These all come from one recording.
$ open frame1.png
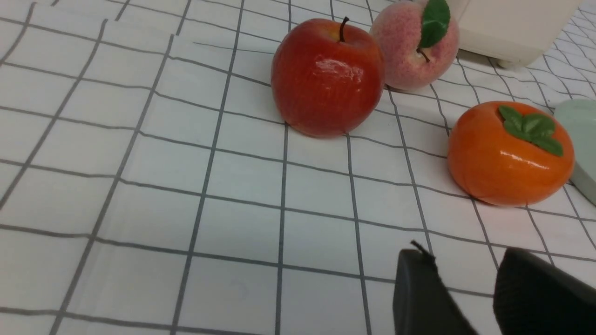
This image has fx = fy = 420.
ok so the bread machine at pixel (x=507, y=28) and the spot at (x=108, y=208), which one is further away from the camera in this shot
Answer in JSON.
{"answer": "bread machine at pixel (x=507, y=28)"}
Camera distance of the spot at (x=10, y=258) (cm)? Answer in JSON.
{"answer_cm": 18.9}
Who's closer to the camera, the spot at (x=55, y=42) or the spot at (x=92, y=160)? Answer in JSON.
{"answer": "spot at (x=92, y=160)"}
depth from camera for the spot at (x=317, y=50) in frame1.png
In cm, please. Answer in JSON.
{"answer_cm": 25.5}
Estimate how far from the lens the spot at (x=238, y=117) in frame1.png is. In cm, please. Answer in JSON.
{"answer_cm": 30.4}
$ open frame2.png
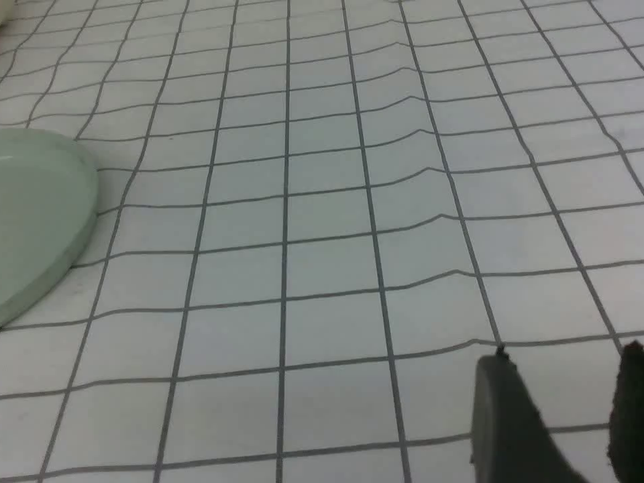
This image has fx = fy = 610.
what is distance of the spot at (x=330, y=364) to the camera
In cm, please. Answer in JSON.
{"answer_cm": 26.4}
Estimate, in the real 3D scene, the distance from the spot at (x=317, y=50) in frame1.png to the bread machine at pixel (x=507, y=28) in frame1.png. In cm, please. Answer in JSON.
{"answer_cm": 26.1}
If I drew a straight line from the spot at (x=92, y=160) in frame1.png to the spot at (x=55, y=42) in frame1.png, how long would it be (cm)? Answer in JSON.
{"answer_cm": 12.0}
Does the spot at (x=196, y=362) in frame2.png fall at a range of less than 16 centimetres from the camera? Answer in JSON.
{"answer": false}
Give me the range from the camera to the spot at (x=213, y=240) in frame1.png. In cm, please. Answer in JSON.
{"answer_cm": 22.8}
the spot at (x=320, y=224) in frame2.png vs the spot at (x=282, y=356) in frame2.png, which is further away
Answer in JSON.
{"answer": "spot at (x=320, y=224) in frame2.png"}
